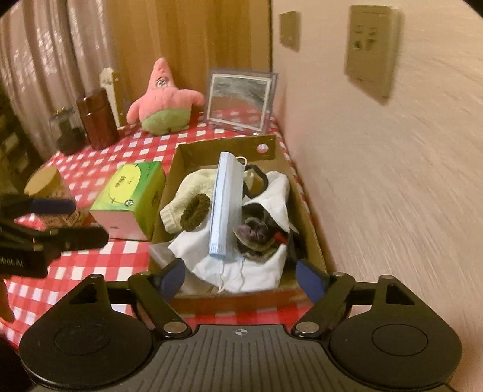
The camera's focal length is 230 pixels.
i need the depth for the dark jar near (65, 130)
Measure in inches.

Along the camera's viewing axis, the dark jar near (65, 130) is 23.3 in out.

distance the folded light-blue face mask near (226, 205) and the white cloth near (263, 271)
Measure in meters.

The direct distance between the folded light-blue face mask near (226, 205) and the white cloth near (263, 271) works out to 0.103 m.

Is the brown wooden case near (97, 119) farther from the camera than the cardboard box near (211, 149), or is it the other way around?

In this photo, of the brown wooden case near (97, 119) and the cardboard box near (211, 149), the more distant one is the brown wooden case.

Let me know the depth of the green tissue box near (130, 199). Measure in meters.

The range from the camera to the green tissue box near (130, 199) is 0.327 m.

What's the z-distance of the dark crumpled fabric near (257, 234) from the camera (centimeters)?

The dark crumpled fabric near (257, 234) has a depth from the camera of 27.9 cm.

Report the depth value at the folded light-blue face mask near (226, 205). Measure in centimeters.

Looking through the camera, the folded light-blue face mask near (226, 205) is about 31.1 cm away.

